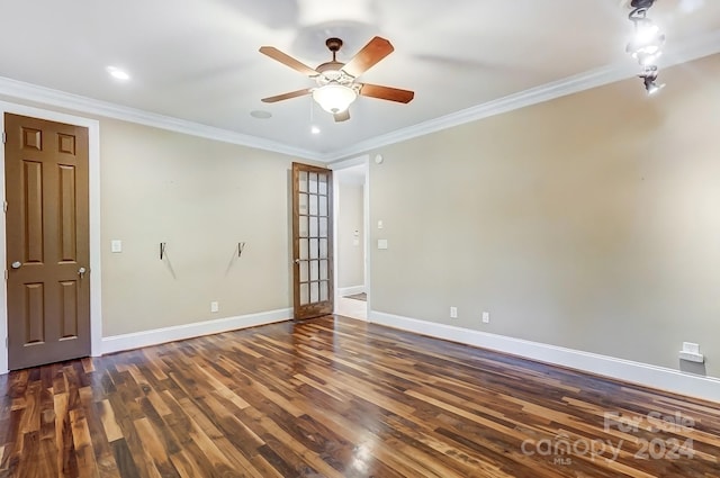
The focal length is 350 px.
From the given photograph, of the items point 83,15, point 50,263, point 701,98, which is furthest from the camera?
point 50,263

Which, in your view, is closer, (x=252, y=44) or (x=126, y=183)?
(x=252, y=44)

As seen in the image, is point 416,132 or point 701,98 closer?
point 701,98

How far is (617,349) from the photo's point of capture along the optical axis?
3.02 m

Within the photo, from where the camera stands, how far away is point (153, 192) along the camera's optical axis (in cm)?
412

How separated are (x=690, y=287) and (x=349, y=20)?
3.23 metres

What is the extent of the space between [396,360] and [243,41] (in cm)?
309

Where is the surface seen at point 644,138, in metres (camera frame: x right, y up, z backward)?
(2.36, 0.83, -2.89)

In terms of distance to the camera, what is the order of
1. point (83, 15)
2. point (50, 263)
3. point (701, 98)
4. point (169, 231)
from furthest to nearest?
point (169, 231) > point (50, 263) > point (701, 98) > point (83, 15)

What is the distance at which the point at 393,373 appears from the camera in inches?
125

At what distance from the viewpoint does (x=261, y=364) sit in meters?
3.41

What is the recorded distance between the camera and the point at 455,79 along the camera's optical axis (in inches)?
126

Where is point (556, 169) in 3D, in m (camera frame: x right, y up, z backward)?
(1.90, 0.68, -3.38)

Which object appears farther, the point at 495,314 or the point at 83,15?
the point at 495,314

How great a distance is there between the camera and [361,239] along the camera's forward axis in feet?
27.3

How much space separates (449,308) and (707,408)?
227cm

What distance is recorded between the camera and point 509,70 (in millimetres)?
3027

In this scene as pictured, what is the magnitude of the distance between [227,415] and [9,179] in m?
3.07

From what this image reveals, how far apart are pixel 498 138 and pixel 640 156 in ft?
4.23

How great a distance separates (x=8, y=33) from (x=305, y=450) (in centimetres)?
343

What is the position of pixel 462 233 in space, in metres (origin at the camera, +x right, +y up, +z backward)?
(1.22, 0.07, -4.13)

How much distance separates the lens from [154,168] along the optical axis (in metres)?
4.13

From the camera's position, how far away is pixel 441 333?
4.30 meters
